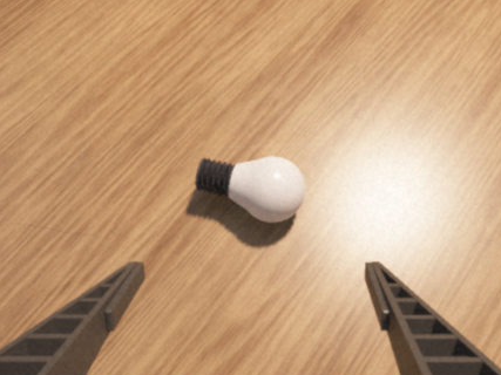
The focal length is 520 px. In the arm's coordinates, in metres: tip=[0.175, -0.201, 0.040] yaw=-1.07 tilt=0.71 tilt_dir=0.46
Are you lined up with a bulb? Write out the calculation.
Bulb: at (256, 185)
Where the gripper would land if it went straight down: (259, 327)
Gap right in the image ~ -0.002 m
Gap up in the image ~ 0.059 m
Image right, in the arm's axes = (cos(yaw), sin(yaw)) = (cos(-1.07), sin(-1.07)) = (0.480, -0.877)
Image up, in the arm's axes = (-sin(yaw), cos(yaw)) = (0.877, 0.480)
Move = gap right * image right + gap up * image up = -0.002 * (0.480, -0.877) + 0.059 * (0.877, 0.480) = (0.051, 0.030) m
Goal = tip + move = (0.175, -0.201) + (0.051, 0.030) = (0.226, -0.171) m
Length of the move = sqrt(0.051**2 + 0.030**2) = 0.059 m
Lined up (within 0.02 m)? 0.059 >= 0.02, so no
